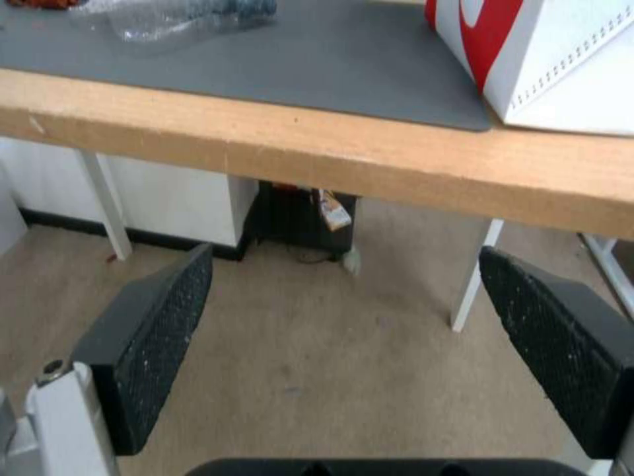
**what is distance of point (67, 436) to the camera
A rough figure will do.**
Close to 58 millimeters.

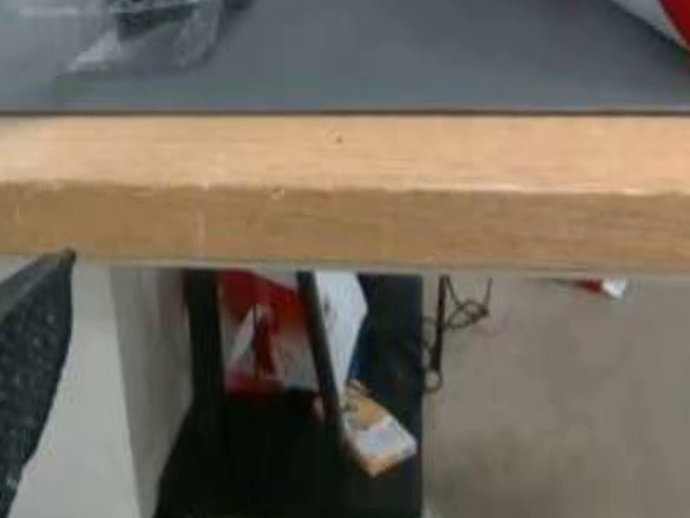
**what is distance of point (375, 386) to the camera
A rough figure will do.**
Close to 1411 millimeters.

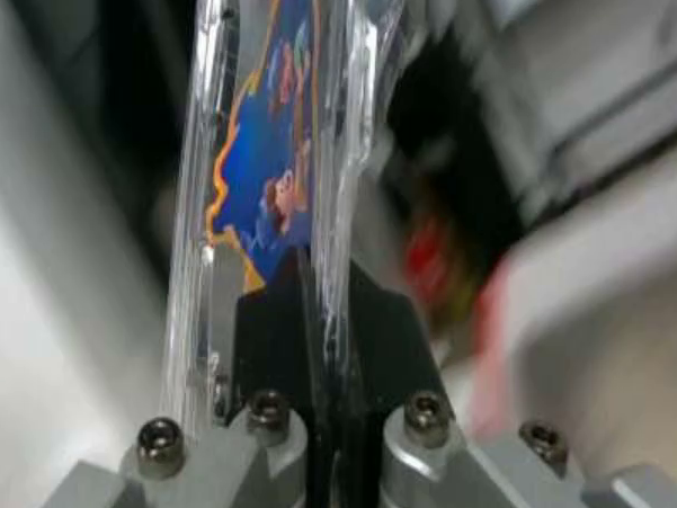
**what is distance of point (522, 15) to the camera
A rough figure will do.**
Close to 2587 millimeters.

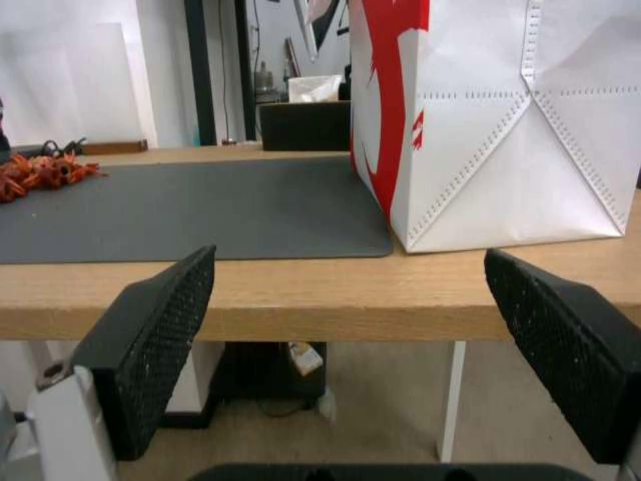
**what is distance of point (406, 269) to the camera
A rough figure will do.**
Close to 258 millimeters.

